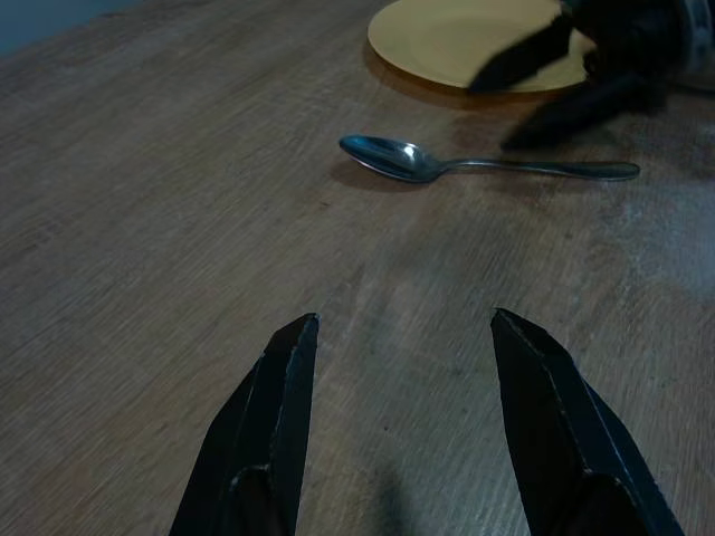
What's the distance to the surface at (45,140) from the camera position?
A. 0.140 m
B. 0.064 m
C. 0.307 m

C

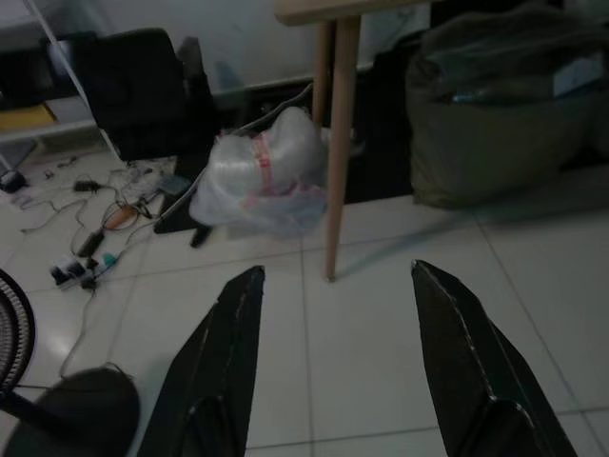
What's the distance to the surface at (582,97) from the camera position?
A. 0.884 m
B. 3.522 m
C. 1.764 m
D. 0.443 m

A

